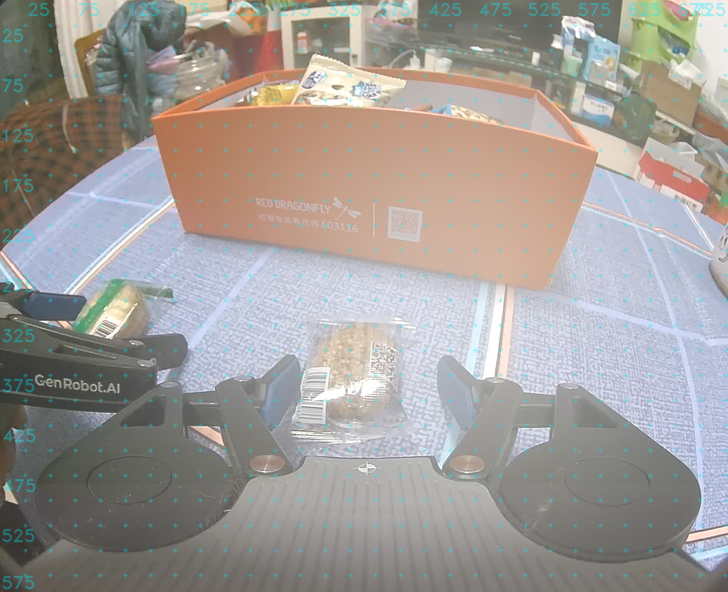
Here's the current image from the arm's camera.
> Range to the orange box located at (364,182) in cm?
Maybe 18.3 centimeters.
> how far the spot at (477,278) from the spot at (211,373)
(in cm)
Approximately 16.7 centimeters.
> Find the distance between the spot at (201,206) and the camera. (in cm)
About 22.6 centimeters from the camera.
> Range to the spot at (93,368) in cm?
It's about 9.1 centimeters away.
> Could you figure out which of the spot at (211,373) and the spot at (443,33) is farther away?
It's the spot at (443,33).
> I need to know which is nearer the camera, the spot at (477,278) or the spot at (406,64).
I'd say the spot at (477,278).
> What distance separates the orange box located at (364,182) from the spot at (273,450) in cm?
approx 15.3 centimeters
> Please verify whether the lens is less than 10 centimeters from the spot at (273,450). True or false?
True.
